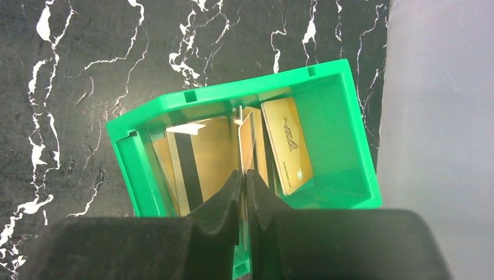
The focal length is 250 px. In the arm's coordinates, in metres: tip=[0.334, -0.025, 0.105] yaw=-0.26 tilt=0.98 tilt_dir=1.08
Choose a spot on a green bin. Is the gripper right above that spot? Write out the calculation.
Green bin: at (342, 186)
Going straight down, the gripper lands at: (212, 169)
Gap right in the picture ~ 0.109 m
Gap up in the picture ~ -0.017 m
Picture right, in the arm's axes = (cos(yaw), sin(yaw)) = (cos(-0.26), sin(-0.26)) = (0.966, -0.257)
Picture up, in the arm's axes = (-sin(yaw), cos(yaw)) = (0.257, 0.966)
Move = gap right * picture right + gap up * picture up = 0.109 * (0.966, -0.257) + (-0.017) * (0.257, 0.966) = (0.101, -0.044) m
Target = tip + move = (0.334, -0.025) + (0.101, -0.044) = (0.435, -0.069) m
Length of the move = sqrt(0.101**2 + (-0.044)**2) = 0.110 m
Lined up (within 0.02 m)? 0.110 >= 0.02, so no
